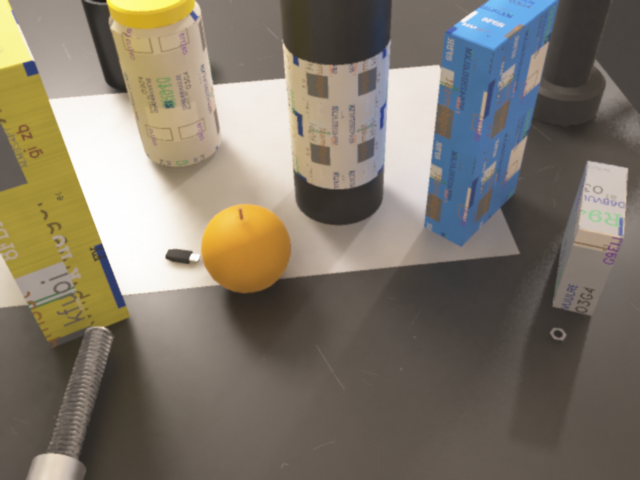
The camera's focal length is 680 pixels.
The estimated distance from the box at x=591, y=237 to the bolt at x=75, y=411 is 34.4 centimetres.
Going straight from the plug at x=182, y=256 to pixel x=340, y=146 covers 15.1 centimetres.
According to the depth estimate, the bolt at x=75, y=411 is 42.4 centimetres from the camera.
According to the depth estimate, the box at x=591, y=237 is 44.2 centimetres from the camera.
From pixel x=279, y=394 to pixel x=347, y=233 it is 15.7 centimetres.
